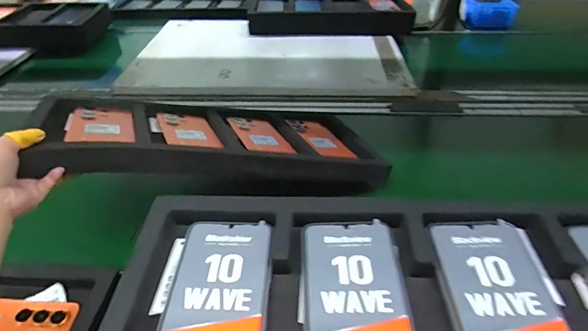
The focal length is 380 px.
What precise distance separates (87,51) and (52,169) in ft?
2.952

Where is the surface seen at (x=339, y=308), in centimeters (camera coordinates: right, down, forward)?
(3.4, 10.9, 28.6)

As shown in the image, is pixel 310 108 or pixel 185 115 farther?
pixel 310 108

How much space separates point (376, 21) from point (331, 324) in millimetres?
1003

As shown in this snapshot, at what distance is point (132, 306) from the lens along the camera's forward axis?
28.5cm

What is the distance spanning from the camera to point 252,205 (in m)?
0.354

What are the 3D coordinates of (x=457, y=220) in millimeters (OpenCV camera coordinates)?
(146, 49, 339)

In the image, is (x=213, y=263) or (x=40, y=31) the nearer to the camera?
(x=213, y=263)

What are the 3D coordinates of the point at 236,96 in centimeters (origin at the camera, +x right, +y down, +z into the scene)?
(-12.8, -15.4, 83.5)

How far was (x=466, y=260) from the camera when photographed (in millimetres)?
311

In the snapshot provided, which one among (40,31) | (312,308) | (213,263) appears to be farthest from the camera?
(40,31)

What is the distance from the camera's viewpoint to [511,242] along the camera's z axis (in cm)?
32.4

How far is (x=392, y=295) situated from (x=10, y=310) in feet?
1.368

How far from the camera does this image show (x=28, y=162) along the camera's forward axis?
0.378 m

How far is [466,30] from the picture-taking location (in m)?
1.137

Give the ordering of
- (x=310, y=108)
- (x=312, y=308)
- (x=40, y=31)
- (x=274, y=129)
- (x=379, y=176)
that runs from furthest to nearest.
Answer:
(x=40, y=31) > (x=310, y=108) > (x=274, y=129) > (x=379, y=176) > (x=312, y=308)

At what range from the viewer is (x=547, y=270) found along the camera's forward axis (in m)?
0.317

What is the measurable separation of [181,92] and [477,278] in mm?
698

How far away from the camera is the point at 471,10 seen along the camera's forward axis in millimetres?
1184

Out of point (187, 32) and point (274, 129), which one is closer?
point (274, 129)

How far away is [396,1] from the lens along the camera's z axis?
121.4 centimetres

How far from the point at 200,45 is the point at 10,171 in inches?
32.61

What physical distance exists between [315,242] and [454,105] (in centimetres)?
61.0
